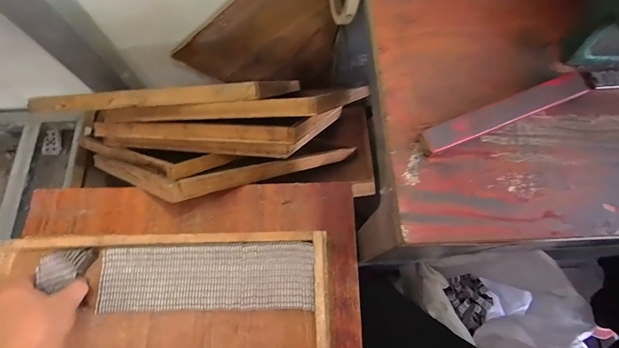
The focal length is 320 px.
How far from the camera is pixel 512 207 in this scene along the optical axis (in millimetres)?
258

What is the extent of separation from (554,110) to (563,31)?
0.270ft

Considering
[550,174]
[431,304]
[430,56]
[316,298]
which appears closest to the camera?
[550,174]

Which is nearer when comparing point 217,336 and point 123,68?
point 217,336

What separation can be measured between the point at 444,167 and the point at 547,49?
161mm

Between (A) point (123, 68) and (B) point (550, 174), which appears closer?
(B) point (550, 174)

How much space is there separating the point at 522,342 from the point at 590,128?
60.3 centimetres

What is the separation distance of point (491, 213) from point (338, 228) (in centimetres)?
25.0

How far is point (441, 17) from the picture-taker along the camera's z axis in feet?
1.039

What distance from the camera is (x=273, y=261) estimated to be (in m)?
0.386

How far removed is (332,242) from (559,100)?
31.2cm

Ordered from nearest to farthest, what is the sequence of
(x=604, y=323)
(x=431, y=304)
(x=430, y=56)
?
1. (x=430, y=56)
2. (x=431, y=304)
3. (x=604, y=323)

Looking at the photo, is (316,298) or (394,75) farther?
(316,298)

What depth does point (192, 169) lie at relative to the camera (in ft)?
1.843

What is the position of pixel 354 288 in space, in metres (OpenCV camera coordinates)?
(0.062, 0.161, 0.454)

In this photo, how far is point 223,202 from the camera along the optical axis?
503mm

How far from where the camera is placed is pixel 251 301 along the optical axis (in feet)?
1.221

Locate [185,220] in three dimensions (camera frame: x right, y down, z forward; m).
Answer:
(-0.186, 0.069, 0.487)

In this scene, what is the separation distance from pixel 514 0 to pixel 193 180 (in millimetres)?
420

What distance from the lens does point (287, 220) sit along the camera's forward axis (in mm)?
494

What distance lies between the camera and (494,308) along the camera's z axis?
850 millimetres

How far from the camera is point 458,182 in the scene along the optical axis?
266 millimetres

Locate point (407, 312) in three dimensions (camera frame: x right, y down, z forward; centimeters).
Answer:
(16.0, 22.6, 52.9)
